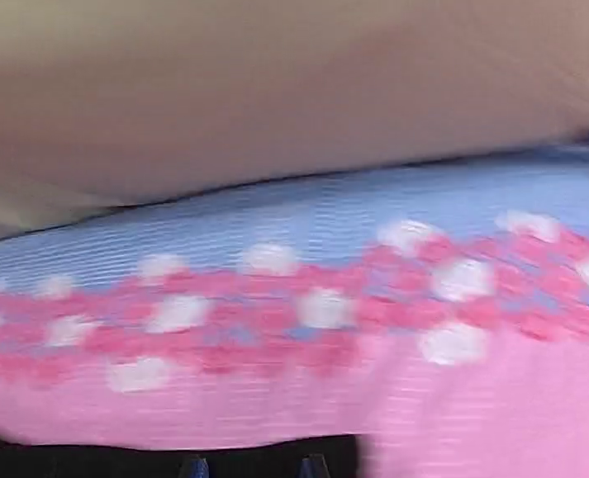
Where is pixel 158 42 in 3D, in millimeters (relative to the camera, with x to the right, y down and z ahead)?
(-78, -121, 283)

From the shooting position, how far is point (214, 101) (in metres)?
0.32

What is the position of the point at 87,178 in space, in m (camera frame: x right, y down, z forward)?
(-0.170, -0.055, 0.400)

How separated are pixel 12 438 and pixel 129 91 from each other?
0.24 meters

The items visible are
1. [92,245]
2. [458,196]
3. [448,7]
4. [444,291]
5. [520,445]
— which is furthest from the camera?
[92,245]

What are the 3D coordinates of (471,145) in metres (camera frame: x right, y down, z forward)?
(0.132, -0.074, 0.365)

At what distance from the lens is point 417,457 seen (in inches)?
8.59

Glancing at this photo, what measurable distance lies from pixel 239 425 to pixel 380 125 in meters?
0.22

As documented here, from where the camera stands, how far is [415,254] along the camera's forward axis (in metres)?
0.34

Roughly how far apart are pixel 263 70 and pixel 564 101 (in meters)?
0.20

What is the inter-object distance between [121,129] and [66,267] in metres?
0.16

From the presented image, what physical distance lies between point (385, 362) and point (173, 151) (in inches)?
8.34

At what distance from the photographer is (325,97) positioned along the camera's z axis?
0.32 meters

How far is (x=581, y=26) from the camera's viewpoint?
0.27m

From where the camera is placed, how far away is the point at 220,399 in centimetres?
27.1

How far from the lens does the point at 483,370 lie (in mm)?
253

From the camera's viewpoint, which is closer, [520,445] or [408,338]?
[520,445]

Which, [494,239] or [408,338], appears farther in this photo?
[494,239]

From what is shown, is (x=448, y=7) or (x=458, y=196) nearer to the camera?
(x=448, y=7)

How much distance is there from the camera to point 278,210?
1.331 ft

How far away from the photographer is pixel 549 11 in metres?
0.26

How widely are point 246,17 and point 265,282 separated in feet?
0.58

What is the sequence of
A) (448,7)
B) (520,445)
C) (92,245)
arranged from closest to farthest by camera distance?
(520,445) → (448,7) → (92,245)
